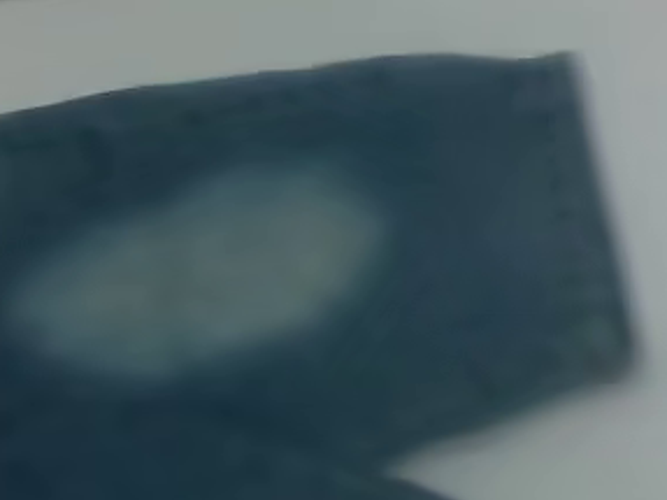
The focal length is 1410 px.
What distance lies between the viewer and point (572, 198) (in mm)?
589

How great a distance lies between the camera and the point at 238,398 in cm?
55.5

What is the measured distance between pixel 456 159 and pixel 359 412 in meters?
0.126

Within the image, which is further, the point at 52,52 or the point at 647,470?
the point at 52,52

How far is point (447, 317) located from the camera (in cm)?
56.1

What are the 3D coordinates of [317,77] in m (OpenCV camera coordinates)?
(-0.008, -0.078, 0.651)

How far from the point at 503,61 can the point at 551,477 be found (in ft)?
0.670

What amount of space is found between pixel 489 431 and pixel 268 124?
178 millimetres

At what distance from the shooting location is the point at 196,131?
0.643 m

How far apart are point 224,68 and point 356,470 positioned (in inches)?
9.83

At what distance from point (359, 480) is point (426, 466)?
32 millimetres

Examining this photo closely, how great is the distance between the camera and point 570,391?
548 mm

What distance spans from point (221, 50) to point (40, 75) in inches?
3.77

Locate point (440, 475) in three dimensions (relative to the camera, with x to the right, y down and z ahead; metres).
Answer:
(0.041, 0.087, 0.541)

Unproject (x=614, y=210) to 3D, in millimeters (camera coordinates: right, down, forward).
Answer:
(116, -16, 599)

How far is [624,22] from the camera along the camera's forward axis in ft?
2.170

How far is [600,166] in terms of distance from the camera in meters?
0.612

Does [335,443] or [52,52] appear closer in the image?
[335,443]

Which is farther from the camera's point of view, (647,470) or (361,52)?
(361,52)

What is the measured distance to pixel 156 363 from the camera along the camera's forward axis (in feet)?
1.875

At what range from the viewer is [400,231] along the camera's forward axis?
58.8cm
